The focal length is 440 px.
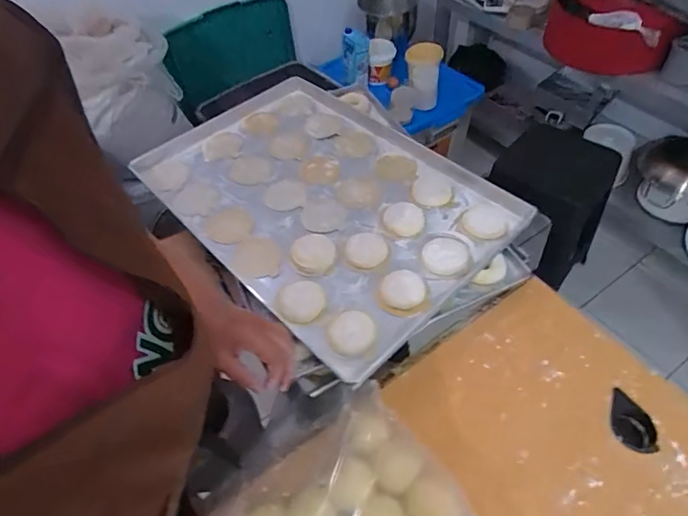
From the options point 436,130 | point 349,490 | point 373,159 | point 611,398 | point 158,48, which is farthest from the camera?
point 436,130

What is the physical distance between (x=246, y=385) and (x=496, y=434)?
0.313 metres

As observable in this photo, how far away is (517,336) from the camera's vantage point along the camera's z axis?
0.626m

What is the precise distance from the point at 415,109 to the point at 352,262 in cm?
109.5

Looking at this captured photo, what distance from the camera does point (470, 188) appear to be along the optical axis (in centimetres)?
75.1

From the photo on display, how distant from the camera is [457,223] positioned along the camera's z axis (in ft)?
2.332

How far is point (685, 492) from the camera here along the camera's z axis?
1.639 ft

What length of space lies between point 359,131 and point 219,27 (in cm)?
112.2

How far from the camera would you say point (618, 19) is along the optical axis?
1.323 meters

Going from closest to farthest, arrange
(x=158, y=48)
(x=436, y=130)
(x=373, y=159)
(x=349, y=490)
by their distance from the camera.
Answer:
(x=349, y=490) < (x=373, y=159) < (x=158, y=48) < (x=436, y=130)

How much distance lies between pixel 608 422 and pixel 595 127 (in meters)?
1.436

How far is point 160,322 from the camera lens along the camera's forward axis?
11.90 inches

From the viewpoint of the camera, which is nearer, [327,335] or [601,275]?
[327,335]

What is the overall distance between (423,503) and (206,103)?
156.5cm

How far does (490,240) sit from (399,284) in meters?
0.167

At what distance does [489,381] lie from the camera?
59.4 centimetres

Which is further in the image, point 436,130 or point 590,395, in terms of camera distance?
point 436,130

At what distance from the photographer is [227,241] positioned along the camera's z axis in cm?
71.4

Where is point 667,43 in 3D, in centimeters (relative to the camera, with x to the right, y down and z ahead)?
(97.0, -64.3, 133.1)

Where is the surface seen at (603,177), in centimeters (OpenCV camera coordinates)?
(78.3, -24.3, 134.2)

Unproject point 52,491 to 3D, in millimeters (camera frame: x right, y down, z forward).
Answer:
(-143, 115, 219)

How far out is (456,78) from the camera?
158.1 cm

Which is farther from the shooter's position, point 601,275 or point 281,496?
point 601,275
